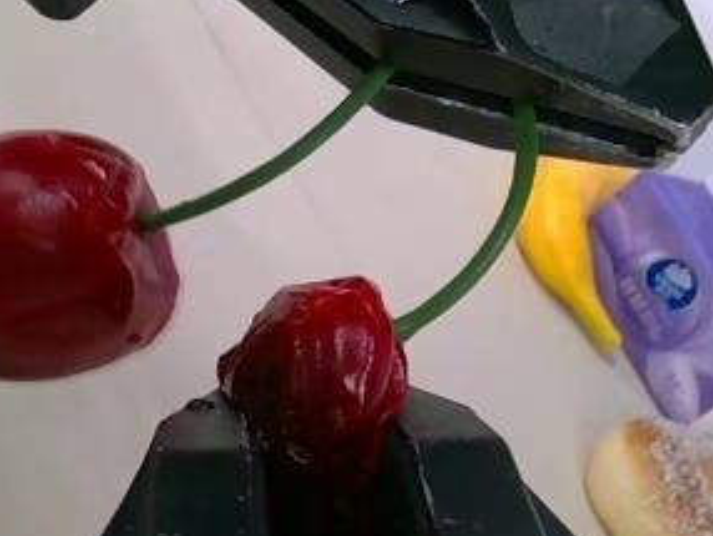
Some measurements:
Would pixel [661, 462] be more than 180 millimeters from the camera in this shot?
yes

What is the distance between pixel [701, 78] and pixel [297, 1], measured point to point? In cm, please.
around 3.8 centimeters

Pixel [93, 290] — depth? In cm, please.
around 9.7 centimeters

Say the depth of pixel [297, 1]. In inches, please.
around 3.9 inches

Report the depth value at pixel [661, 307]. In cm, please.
around 49.5 centimeters

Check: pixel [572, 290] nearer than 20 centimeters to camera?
no

